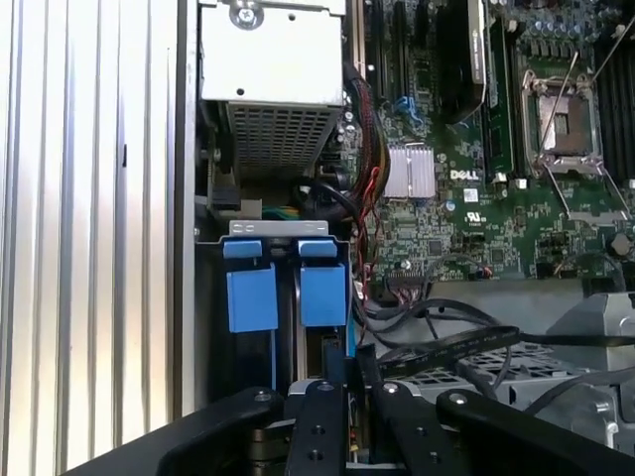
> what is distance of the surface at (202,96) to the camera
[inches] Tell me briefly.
That's 6.5 inches.
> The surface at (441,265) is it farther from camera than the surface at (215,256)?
yes
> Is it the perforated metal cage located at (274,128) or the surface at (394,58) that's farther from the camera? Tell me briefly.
I think the surface at (394,58).
